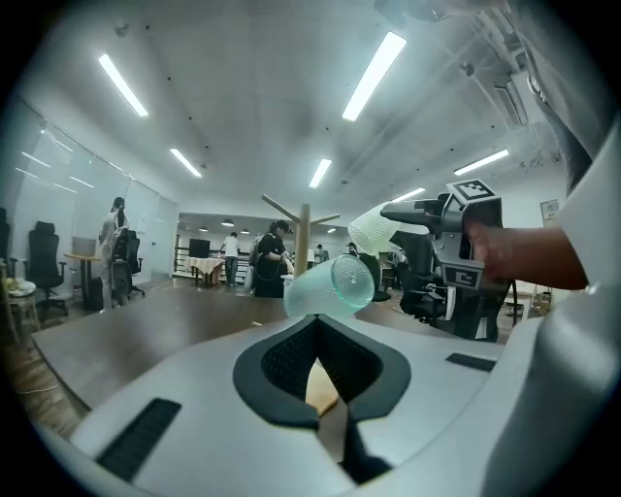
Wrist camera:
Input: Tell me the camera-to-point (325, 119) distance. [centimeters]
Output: The camera is 235 cm from point (325, 119).
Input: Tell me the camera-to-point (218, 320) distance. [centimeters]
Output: The camera is 45 cm from point (218, 320).
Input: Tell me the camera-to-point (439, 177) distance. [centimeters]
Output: The camera is 314 cm from point (439, 177).
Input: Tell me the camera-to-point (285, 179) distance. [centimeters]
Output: The camera is 446 cm from point (285, 179).
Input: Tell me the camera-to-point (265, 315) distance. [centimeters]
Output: The camera is 55 cm from point (265, 315).
